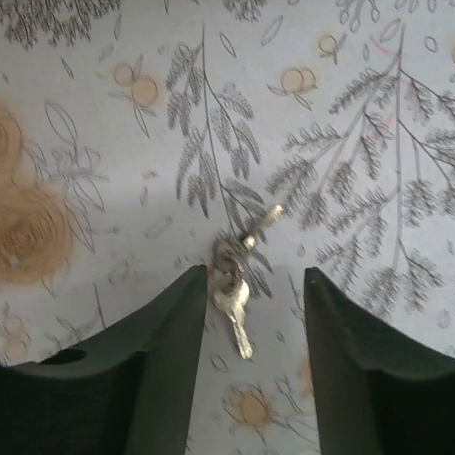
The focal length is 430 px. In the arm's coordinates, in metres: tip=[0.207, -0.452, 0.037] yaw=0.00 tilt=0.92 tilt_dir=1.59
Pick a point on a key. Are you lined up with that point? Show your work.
Key: pixel (232, 294)
Spot straight below the gripper: (257, 268)
Error right in the image ≈ -0.011 m
Error up in the image ≈ -0.011 m
Image right, in the arm's axes = (cos(yaw), sin(yaw)) = (cos(0.00), sin(0.00)) = (1.000, 0.000)
Image up, in the arm's axes = (-sin(yaw), cos(yaw)) = (0.000, 1.000)
Move = error right × image right + error up × image up = -0.011 × (1.000, 0.000) + (-0.011) × (0.000, 1.000) = (-0.011, -0.011) m
Goal = tip + move = (0.207, -0.452) + (-0.011, -0.011) = (0.196, -0.463) m
Distance to move = √((-0.011)² + (-0.011)²) = 0.016 m
Lined up (within 0.02 m)? 0.016 < 0.02, so yes
